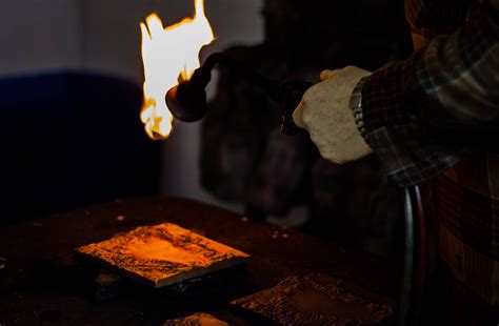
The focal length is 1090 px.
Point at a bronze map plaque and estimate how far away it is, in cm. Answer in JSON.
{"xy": [163, 255], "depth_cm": 139.3}
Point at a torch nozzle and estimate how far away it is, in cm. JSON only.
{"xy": [196, 94], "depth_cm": 134.0}
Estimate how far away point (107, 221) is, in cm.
163.3
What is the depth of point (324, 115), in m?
1.220
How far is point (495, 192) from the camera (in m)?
1.234
